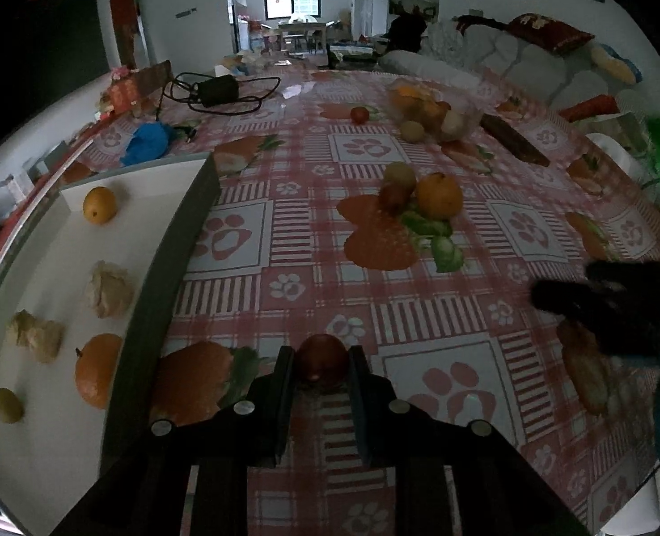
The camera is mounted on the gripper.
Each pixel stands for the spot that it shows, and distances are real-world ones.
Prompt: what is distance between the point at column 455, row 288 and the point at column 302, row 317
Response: 9.0 cm.

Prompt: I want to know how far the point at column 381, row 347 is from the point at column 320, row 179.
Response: 14.4 cm.

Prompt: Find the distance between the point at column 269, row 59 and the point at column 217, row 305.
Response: 98.7 cm.

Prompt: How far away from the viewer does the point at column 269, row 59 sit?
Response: 74.9 cm.

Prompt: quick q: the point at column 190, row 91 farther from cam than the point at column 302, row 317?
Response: Yes.

